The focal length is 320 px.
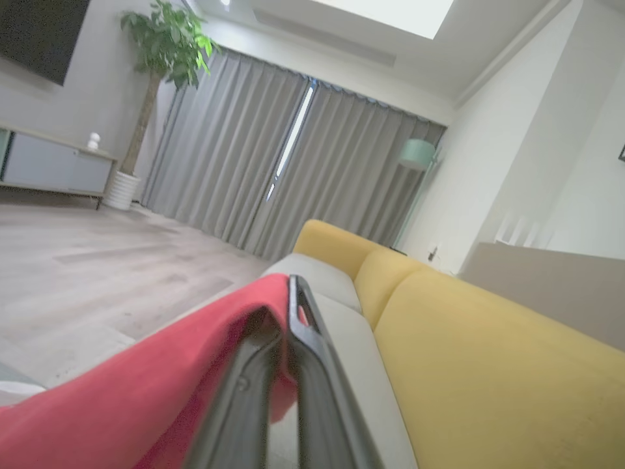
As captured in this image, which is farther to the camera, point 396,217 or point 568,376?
point 396,217

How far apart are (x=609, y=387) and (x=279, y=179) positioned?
11.141 ft

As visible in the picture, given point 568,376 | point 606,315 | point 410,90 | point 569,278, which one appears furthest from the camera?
point 410,90

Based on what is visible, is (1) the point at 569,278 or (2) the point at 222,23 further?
(2) the point at 222,23

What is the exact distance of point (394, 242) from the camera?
11.697 ft

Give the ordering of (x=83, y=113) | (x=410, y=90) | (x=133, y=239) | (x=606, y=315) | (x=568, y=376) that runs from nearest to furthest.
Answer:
1. (x=568, y=376)
2. (x=606, y=315)
3. (x=133, y=239)
4. (x=83, y=113)
5. (x=410, y=90)

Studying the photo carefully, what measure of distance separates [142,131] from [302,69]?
176.9 cm

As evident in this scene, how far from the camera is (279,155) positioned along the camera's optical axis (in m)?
3.648

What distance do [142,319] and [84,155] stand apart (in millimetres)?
1722

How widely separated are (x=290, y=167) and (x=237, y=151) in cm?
63.3

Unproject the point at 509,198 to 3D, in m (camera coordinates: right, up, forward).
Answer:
(0.961, 0.173, 1.674)

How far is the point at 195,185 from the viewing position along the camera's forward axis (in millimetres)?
3683

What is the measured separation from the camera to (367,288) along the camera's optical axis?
1.994 meters

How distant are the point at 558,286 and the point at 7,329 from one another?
5.617ft

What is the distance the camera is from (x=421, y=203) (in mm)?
3154

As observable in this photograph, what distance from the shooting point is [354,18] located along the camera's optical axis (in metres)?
2.845

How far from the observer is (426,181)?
11.154 ft

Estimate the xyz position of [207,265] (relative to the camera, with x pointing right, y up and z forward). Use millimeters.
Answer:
(-826, -242, 2449)

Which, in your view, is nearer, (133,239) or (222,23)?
(133,239)

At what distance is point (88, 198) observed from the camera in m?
2.927

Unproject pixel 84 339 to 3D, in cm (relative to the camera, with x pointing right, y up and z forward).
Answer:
(-78.8, -35.9, 100.9)

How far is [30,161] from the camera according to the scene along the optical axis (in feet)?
6.237

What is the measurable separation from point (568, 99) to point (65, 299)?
96.02 inches
